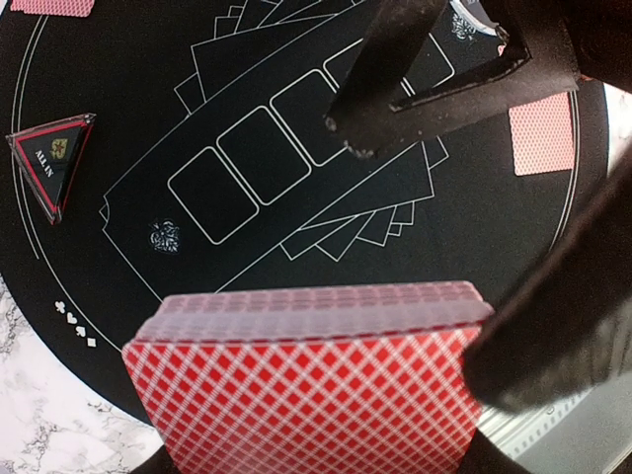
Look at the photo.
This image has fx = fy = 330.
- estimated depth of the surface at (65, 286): 17.2 cm
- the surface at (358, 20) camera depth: 15.8 cm
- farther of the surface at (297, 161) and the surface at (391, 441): the surface at (297, 161)
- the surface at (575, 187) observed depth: 20.2 cm
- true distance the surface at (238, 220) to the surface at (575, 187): 24.3 cm
